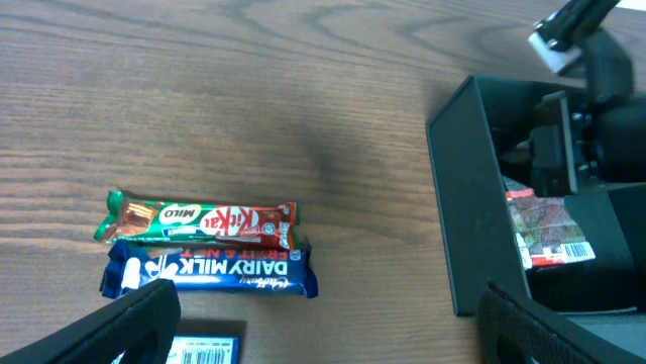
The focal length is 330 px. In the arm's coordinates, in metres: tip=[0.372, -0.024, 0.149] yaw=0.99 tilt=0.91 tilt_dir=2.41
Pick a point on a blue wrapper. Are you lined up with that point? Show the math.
Blue wrapper: at (273, 272)
Going straight down, the gripper lands at: (280, 319)
Error right in the image ≈ -0.009 m
Error up in the image ≈ 0.030 m
Image right, in the arm's axes = (cos(yaw), sin(yaw)) = (cos(0.99), sin(0.99)) = (0.549, 0.836)
Image up, in the arm's axes = (-sin(yaw), cos(yaw)) = (-0.836, 0.549)
Move = error right × image right + error up × image up = -0.009 × (0.549, 0.836) + 0.030 × (-0.836, 0.549) = (-0.030, 0.009) m
Goal = tip + move = (0.372, -0.024) + (-0.030, 0.009) = (0.342, -0.015) m
Length of the move = √((-0.030)² + 0.009²) = 0.031 m
Lined up (within 0.02 m)? 0.031 ≥ 0.02, so no
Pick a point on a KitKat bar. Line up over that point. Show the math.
KitKat bar: at (144, 221)
Going straight down, the gripper lands at: (280, 319)
Error right in the image ≈ -0.099 m
Error up in the image ≈ 0.060 m
Image right, in the arm's axes = (cos(yaw), sin(yaw)) = (cos(0.99), sin(0.99)) = (0.549, 0.836)
Image up, in the arm's axes = (-sin(yaw), cos(yaw)) = (-0.836, 0.549)
Move = error right × image right + error up × image up = -0.099 × (0.549, 0.836) + 0.060 × (-0.836, 0.549) = (-0.105, -0.050) m
Goal = tip + move = (0.372, -0.024) + (-0.105, -0.050) = (0.267, -0.074) m
Length of the move = √((-0.105)² + (-0.050)²) = 0.116 m
Already lined up (within 0.02 m)? 0.116 ≥ 0.02, so no
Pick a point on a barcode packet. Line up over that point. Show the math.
Barcode packet: at (550, 238)
Going straight down, the gripper lands at: (280, 319)
Error right in the image ≈ 0.219 m
Error up in the image ≈ 0.066 m
Image right, in the arm's axes = (cos(yaw), sin(yaw)) = (cos(0.99), sin(0.99)) = (0.549, 0.836)
Image up, in the arm's axes = (-sin(yaw), cos(yaw)) = (-0.836, 0.549)
Move = error right × image right + error up × image up = 0.219 × (0.549, 0.836) + 0.066 × (-0.836, 0.549) = (0.065, 0.219) m
Goal = tip + move = (0.372, -0.024) + (0.065, 0.219) = (0.437, 0.195) m
Length of the move = √(0.065² + 0.219²) = 0.228 m
Already lined up (within 0.02 m)? 0.228 ≥ 0.02, so no
